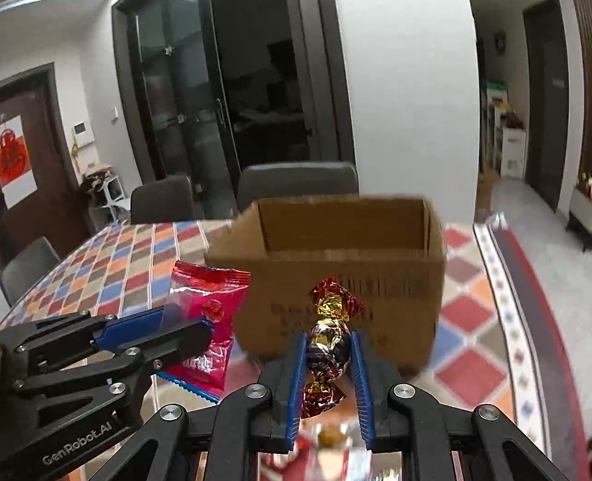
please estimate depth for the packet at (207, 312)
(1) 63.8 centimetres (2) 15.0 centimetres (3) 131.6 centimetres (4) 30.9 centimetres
2
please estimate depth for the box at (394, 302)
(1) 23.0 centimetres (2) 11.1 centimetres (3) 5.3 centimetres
1
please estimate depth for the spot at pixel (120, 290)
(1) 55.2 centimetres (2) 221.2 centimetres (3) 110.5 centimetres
1
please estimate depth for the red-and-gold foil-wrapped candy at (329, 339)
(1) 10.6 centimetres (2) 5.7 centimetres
1
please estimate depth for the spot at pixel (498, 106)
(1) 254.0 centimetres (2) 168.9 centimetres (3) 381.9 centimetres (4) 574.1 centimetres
1
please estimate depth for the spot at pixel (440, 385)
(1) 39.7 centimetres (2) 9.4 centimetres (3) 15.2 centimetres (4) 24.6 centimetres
4
